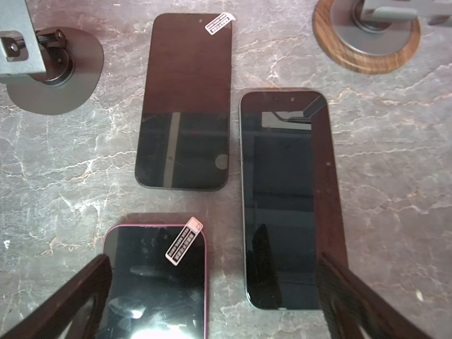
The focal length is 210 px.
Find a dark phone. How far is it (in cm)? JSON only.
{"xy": [183, 137], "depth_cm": 16.7}
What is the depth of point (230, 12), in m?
0.206
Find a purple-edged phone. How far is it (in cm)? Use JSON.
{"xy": [155, 306], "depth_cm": 13.7}
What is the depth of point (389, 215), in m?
0.157
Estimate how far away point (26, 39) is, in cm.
13.2
